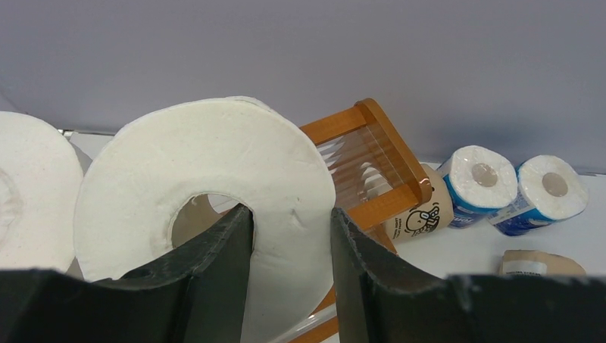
Input: At what distance from the camera does the surface at x=32, y=260 appear?
Output: approx. 5.6in
Input: At what distance from the camera does the surface at x=117, y=50 appear?
Output: approx. 16.5in
Input: At what distance from the camera does the surface at x=258, y=129 appear?
Output: approx. 5.1in
Input: At what distance from the camera does the surface at x=92, y=251 appear?
Output: approx. 5.1in
Input: At what distance from the camera does the surface at x=587, y=19 appear?
Output: approx. 13.3in
